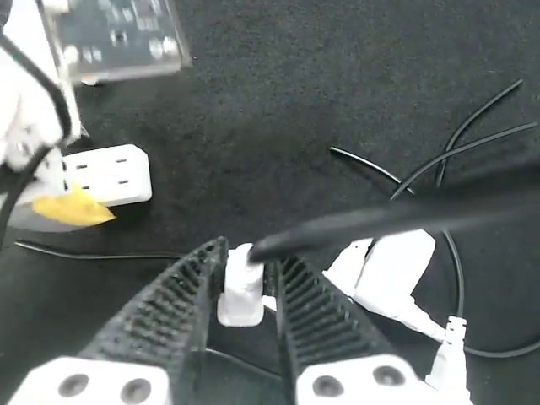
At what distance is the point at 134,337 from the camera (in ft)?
0.283

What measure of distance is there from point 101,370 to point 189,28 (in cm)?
23.0

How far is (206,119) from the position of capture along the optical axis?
0.239 metres

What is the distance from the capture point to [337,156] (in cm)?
23.7

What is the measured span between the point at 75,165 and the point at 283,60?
142 millimetres

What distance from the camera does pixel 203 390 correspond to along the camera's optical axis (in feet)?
0.670

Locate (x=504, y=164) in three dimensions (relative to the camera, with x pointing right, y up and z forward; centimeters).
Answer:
(14.9, 2.0, 23.9)

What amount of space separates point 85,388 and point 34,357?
17.1 centimetres

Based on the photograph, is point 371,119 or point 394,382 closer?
point 394,382

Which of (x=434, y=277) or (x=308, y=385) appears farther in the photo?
(x=434, y=277)

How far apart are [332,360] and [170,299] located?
0.141ft

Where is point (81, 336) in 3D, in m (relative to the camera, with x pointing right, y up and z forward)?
(-0.100, -0.076, 0.209)

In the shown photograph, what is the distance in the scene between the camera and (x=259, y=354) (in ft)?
0.687

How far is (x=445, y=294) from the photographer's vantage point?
0.723 ft

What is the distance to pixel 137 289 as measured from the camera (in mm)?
215

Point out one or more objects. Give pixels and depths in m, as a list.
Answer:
- small white plug [242,294]: 0.122 m

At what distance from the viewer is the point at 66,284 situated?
214 millimetres

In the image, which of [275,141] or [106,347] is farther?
[275,141]
